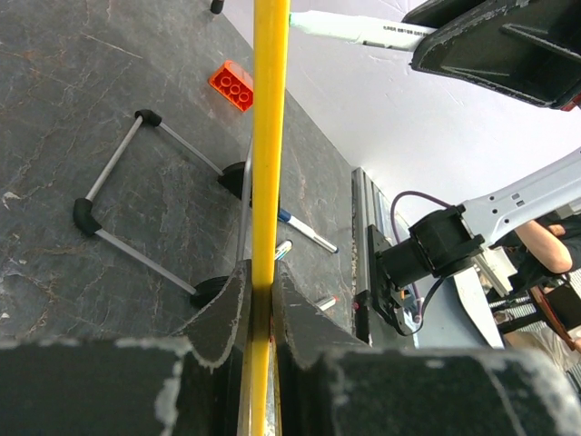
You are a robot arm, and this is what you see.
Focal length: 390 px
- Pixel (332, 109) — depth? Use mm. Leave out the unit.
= 785
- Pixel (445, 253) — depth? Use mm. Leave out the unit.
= 538
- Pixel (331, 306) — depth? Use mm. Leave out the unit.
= 447
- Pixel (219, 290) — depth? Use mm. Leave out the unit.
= 306
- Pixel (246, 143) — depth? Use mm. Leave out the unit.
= 493
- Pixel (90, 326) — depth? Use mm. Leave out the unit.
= 215
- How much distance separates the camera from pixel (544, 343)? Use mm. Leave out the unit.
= 3009
